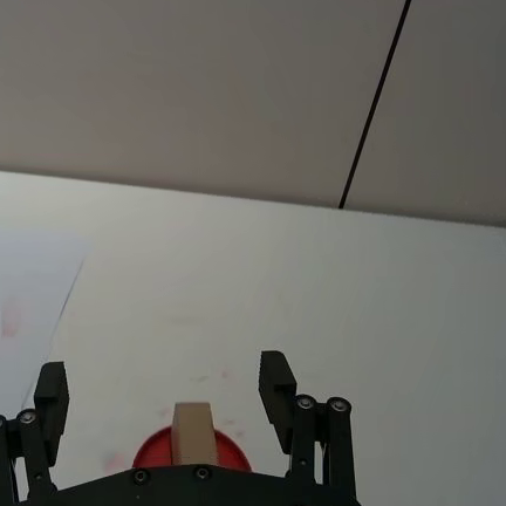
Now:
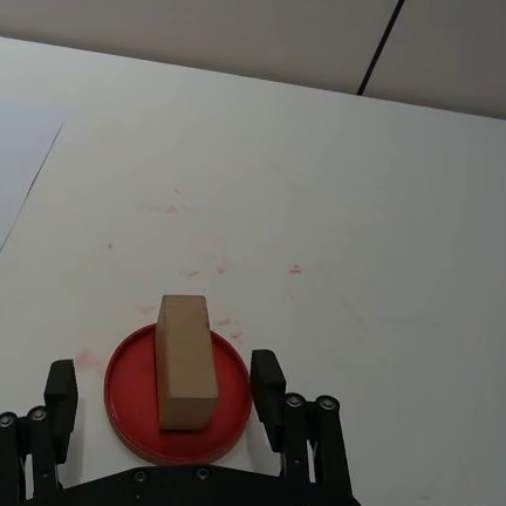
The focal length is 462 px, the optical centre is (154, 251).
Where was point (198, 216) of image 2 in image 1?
[204, 327]
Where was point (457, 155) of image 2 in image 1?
[428, 260]
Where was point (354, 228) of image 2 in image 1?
[340, 332]
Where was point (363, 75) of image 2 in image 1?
[342, 191]
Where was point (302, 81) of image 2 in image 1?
[291, 198]
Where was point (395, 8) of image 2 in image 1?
[361, 139]
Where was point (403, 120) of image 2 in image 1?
[379, 230]
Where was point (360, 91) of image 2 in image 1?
[341, 205]
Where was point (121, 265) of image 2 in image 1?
[141, 374]
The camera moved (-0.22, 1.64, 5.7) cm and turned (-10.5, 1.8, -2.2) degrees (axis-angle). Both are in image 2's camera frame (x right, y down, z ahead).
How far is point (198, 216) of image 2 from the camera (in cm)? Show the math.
In image 1: (204, 327)
Lens distortion: small
Without the rotation = (204, 327) rotated by (10.5, -1.8, 2.2) degrees = (187, 243)
Parallax in y = 243 - 216 = 27 px
Pixels from centre = 243 - 251 = -8 px
Depth = (focal length · move down - pixels from centre · move ahead) / parallax = (462 · 1.64 - (-8) · 5.7) / 27 = (757.68 - (-45.6)) / 27 = 803.28 / 27 = 29.8 cm
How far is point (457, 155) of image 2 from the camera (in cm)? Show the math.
In image 1: (428, 260)
Lens distortion: small
Without the rotation = (428, 260) rotated by (10.5, -1.8, 2.2) degrees = (413, 186)
Parallax in x = 413 - 457 = -44 px
Pixels from centre = 413 - 154 = 259 px
Depth = (focal length · move right - pixels from centre · move ahead) / parallax = (462 · (-0.22) - 259 · 5.7) / (-44) = (-101.64 - 1476.3) / (-44) = -1577.94 / (-44) = 35.9 cm
